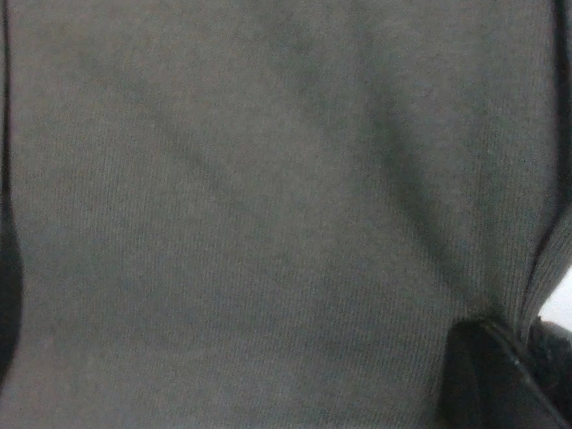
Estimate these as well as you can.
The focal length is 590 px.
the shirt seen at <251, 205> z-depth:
5.3 inches.
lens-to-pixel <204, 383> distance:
5.4 inches.
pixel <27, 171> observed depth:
5.7 inches.
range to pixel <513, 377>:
3.7 inches.
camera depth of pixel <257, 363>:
5.3 inches.
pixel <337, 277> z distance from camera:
5.1 inches.
